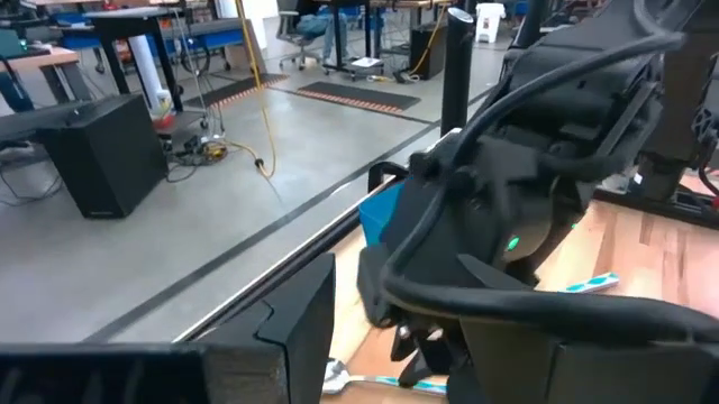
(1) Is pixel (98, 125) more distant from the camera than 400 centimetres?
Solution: No.
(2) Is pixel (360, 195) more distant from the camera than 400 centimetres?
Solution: No.
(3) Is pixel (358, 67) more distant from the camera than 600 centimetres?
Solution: No.
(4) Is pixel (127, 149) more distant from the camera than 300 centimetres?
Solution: No.
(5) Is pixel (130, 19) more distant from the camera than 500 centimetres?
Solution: No.
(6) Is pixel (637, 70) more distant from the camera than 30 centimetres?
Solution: No.
